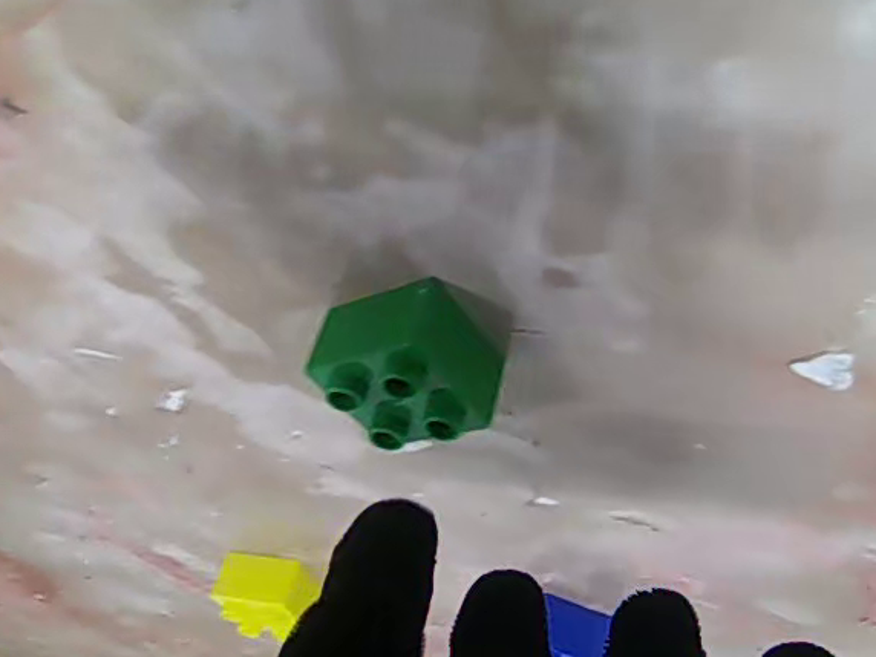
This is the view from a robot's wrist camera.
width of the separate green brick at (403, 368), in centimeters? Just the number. 4.4
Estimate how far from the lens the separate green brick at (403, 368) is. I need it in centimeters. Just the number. 17.5
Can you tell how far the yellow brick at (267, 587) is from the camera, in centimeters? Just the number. 32.5
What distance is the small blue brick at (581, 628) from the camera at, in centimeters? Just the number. 30.0
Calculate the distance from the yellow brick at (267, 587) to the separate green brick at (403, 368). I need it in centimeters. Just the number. 18.0
